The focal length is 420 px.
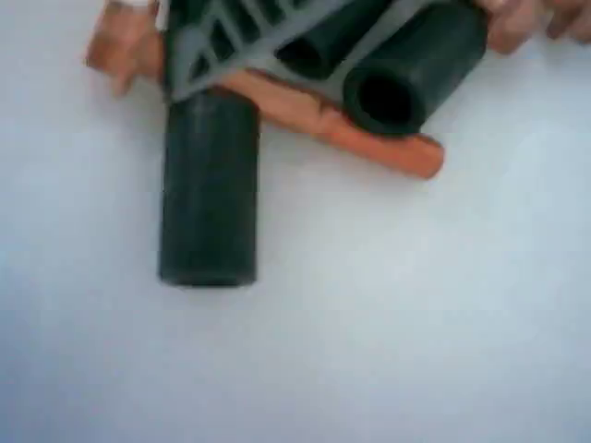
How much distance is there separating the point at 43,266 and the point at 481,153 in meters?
0.226

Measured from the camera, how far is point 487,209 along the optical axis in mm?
191

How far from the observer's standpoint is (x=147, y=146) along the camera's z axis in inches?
8.20

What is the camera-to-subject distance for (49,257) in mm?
223

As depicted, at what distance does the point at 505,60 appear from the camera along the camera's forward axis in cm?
18.5

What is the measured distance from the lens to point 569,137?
183mm

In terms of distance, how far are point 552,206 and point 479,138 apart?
0.144 ft

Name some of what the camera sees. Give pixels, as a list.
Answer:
- copper bolt (319, 125)
- black sleeve (208, 185)

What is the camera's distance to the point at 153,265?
8.48 inches

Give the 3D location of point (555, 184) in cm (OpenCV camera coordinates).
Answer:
(11.7, -1.4, 18.6)

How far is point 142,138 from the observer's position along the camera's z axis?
20.9 cm

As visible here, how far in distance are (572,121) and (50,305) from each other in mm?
271

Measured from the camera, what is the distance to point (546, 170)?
186mm

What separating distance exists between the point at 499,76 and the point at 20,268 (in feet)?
0.838

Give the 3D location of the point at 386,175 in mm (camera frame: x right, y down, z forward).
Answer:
(45, -18, 195)
